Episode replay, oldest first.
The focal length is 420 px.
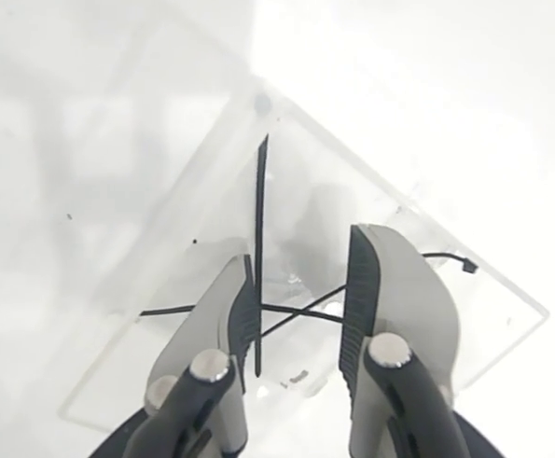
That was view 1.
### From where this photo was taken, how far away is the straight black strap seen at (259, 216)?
About 12.7 cm

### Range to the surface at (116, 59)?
About 10.7 cm

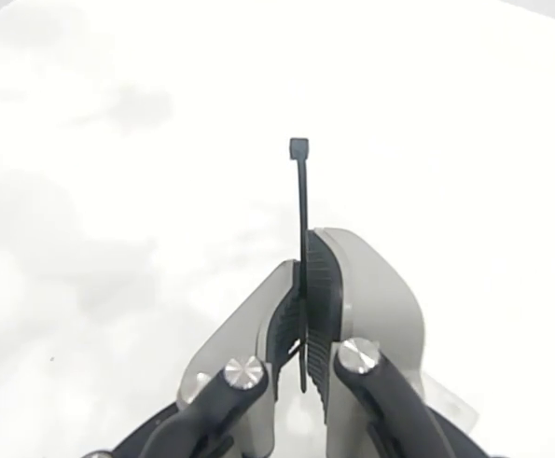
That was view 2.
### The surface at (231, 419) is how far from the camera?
About 7.7 cm

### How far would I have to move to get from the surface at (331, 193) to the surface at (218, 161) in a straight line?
About 7.9 cm

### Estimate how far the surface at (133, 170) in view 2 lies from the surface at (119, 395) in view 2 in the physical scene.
About 14.6 cm

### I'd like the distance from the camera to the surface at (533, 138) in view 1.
About 13.0 cm

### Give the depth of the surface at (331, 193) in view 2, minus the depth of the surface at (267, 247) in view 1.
12.4 cm

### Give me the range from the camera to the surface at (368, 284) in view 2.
About 9.9 cm

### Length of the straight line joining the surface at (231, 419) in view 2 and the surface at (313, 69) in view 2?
About 29.0 cm

